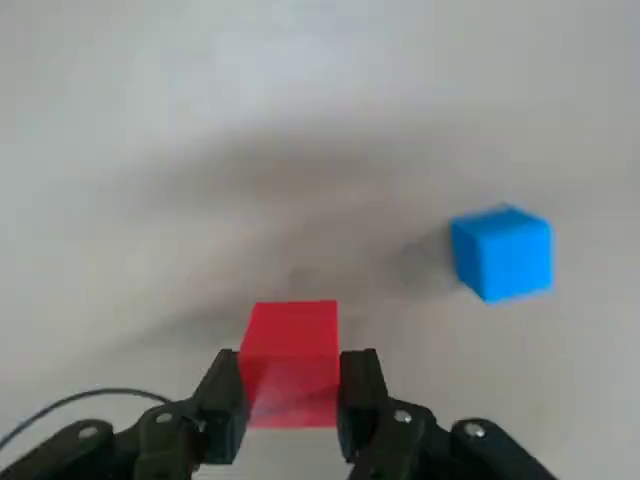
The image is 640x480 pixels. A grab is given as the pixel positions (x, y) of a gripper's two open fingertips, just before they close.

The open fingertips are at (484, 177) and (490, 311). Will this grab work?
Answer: Yes

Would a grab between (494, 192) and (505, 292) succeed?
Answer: Yes

